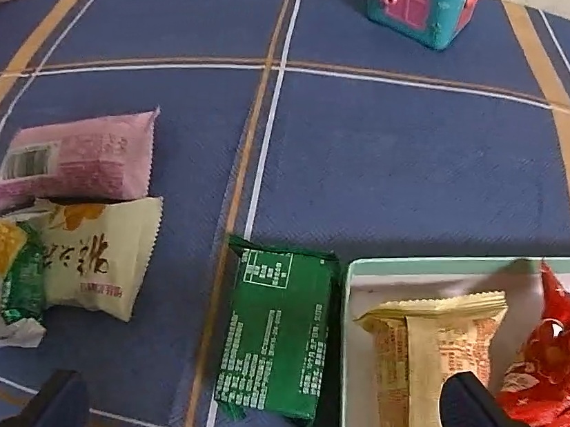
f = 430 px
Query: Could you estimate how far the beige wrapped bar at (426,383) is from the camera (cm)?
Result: about 14 cm
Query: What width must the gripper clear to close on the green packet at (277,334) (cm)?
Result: about 4 cm
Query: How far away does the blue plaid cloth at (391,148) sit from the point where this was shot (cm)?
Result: about 23 cm
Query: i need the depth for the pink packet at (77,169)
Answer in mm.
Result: about 206 mm
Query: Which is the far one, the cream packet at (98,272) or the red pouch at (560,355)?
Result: the cream packet
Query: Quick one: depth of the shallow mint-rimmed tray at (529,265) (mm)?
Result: about 170 mm
